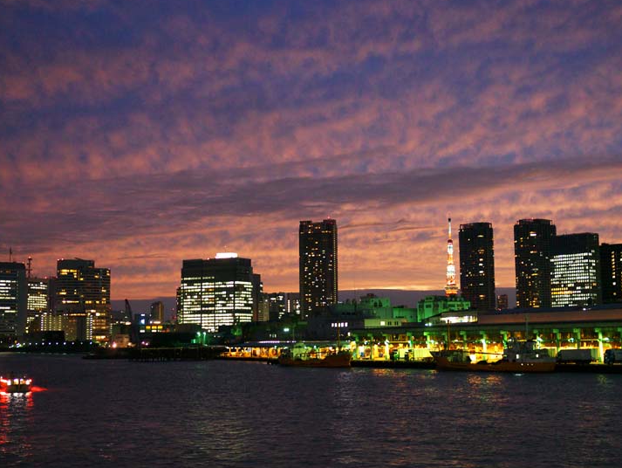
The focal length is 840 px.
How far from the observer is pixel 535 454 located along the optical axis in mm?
58140

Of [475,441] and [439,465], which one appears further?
[475,441]

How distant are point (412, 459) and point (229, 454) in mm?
13198

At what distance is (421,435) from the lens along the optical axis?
69443 millimetres

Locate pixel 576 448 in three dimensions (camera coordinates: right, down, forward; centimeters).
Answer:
(1902, 1536, 6040)

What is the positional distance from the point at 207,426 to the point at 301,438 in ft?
44.8

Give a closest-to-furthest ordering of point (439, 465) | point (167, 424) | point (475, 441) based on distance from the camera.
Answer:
point (439, 465) → point (475, 441) → point (167, 424)

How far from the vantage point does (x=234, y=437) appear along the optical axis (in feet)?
233

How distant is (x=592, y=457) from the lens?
56.2 m

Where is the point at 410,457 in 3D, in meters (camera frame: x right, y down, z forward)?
(6.78, 15.21, 57.70)

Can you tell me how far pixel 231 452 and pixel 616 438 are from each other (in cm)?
2962

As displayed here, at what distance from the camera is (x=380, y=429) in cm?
7421

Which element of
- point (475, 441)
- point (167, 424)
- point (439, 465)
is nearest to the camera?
point (439, 465)

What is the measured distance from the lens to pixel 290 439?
6852cm

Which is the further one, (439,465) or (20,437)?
(20,437)

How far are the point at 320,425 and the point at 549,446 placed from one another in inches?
932

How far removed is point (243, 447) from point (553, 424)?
93.6 feet

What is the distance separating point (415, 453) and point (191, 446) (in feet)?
56.9

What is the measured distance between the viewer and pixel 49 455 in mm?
61361

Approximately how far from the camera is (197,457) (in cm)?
5930

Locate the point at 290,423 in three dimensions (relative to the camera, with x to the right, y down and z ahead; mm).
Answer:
(-1864, 17939, 80544)

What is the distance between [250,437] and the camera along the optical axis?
70273 millimetres
